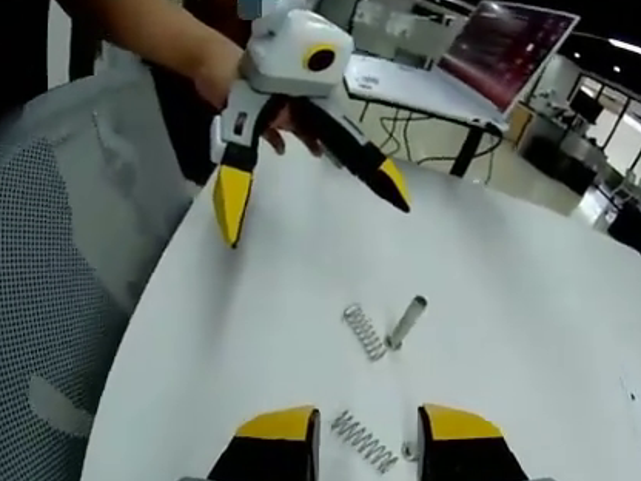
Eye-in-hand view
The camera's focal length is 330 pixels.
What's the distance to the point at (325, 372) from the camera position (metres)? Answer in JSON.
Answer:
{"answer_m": 0.233}
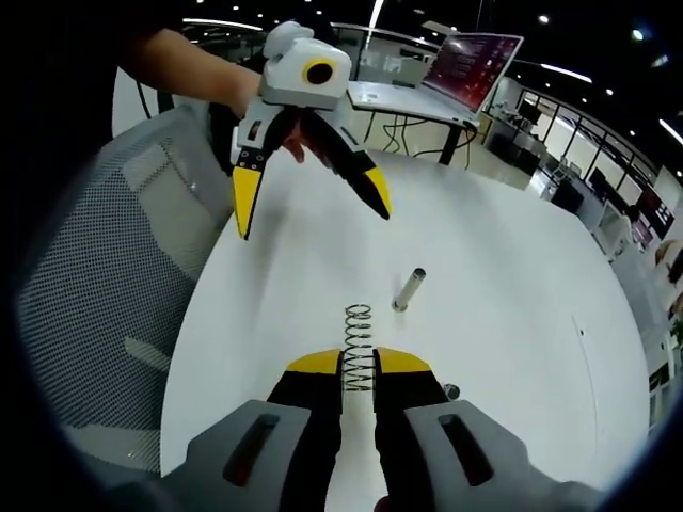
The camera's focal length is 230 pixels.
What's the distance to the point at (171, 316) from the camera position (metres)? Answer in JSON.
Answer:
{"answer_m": 0.183}
